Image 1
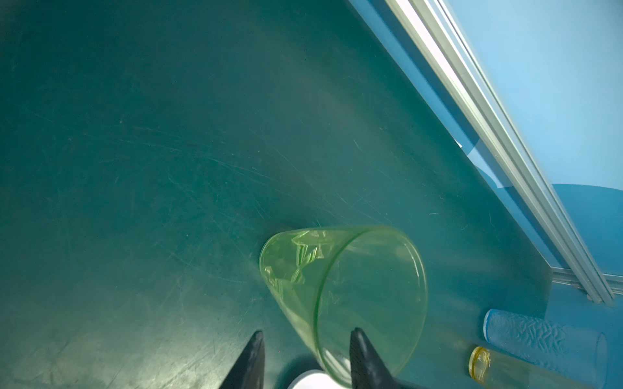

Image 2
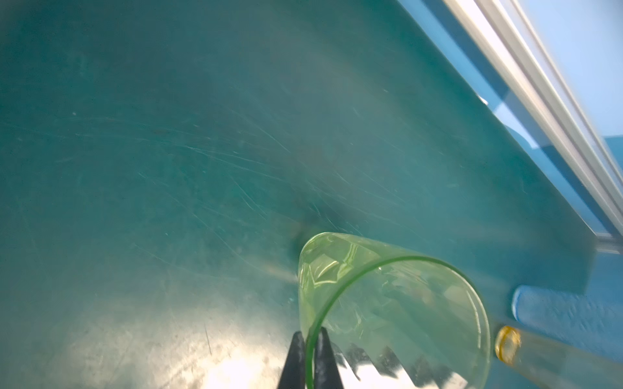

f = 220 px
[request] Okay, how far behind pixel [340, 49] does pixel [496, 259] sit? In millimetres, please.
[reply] It's 139 millimeters deeper.
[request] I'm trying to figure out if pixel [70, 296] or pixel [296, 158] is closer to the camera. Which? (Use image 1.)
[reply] That would be pixel [70, 296].
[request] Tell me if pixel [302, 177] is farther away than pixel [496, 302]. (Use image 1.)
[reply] Nope.
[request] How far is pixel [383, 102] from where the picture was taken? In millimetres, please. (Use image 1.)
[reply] It's 307 millimeters away.
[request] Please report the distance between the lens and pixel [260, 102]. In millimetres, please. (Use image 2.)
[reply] Pixel [260, 102] sits about 208 millimeters away.
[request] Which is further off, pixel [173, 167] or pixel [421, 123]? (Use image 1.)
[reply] It's pixel [421, 123].
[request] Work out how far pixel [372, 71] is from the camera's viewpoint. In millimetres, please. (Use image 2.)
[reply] About 256 millimeters.
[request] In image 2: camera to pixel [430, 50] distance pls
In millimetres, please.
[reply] Close to 289 millimeters.
